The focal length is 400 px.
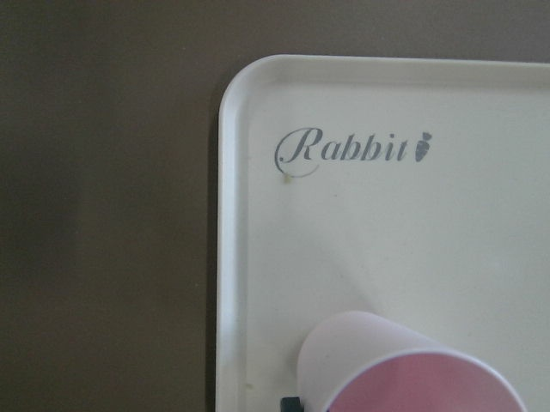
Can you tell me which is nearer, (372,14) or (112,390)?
(112,390)

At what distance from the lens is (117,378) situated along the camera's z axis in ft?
0.68

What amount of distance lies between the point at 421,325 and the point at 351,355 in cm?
5.8

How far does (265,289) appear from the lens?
213 mm

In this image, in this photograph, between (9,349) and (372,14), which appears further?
(372,14)

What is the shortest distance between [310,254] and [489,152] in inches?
4.61

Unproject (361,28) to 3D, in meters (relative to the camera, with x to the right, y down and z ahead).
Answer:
(0.049, -0.102, 0.227)

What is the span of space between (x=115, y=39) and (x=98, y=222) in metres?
0.10

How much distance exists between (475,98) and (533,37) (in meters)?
0.05

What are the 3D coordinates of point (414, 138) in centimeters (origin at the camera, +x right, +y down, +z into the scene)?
(7.8, -3.9, 22.3)

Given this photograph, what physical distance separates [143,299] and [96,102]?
0.11 metres

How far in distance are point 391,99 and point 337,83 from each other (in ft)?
0.10

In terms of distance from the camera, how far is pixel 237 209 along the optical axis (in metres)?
0.21

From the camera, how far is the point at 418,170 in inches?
8.75

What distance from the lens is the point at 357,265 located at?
0.22 m

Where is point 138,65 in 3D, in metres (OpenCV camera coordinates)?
(-0.074, -0.078, 0.218)

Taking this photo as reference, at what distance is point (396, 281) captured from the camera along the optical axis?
0.22 metres

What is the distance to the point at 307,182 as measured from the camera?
0.22m

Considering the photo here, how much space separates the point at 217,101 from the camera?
0.719 ft

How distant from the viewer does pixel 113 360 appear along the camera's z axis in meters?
0.21

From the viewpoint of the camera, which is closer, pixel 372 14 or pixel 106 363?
pixel 106 363
